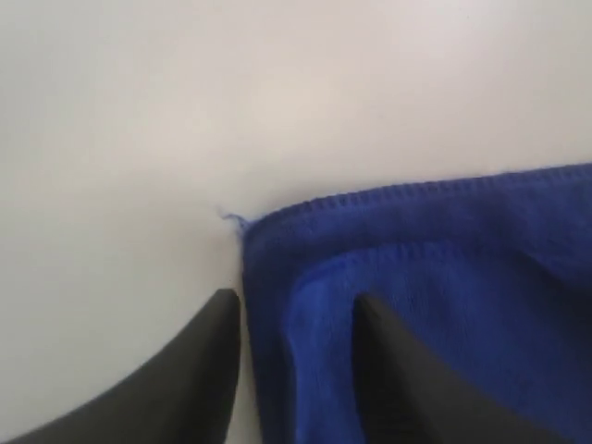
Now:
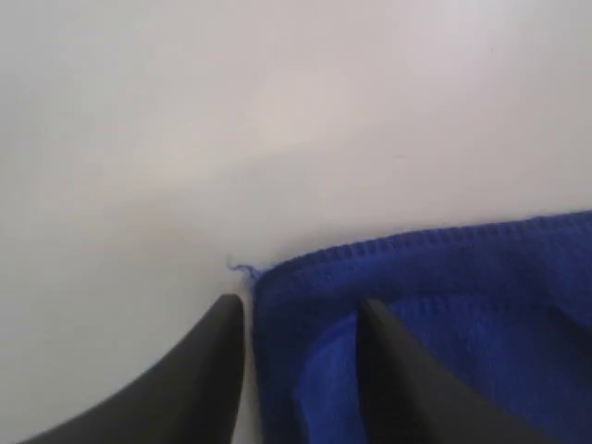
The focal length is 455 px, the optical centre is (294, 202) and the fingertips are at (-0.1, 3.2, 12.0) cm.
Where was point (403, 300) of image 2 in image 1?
[382, 246]
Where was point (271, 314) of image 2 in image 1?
[260, 258]
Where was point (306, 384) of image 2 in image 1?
[291, 317]
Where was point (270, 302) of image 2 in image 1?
[259, 248]
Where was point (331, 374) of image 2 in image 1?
[315, 311]
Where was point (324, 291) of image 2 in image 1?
[309, 237]
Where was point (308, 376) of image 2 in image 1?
[293, 310]
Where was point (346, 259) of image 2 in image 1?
[330, 209]
